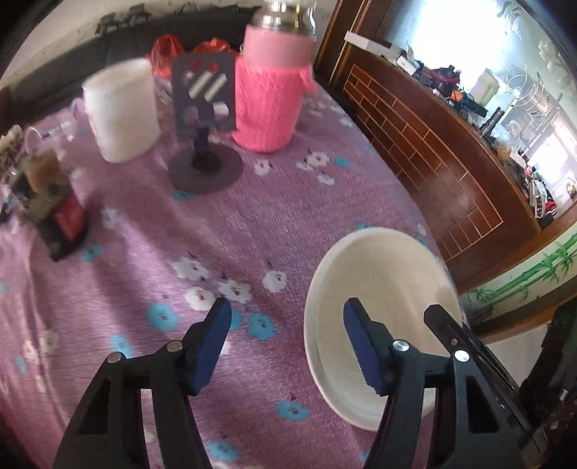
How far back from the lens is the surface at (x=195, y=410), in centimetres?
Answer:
11.5 cm.
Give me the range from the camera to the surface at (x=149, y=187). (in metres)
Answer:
0.189 m.
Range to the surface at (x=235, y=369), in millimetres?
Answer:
136 mm.
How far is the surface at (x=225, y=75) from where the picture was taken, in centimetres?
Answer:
14.8 cm.
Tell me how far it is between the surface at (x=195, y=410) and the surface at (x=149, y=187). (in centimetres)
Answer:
20.5 cm.
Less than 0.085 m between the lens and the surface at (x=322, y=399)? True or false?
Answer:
False.
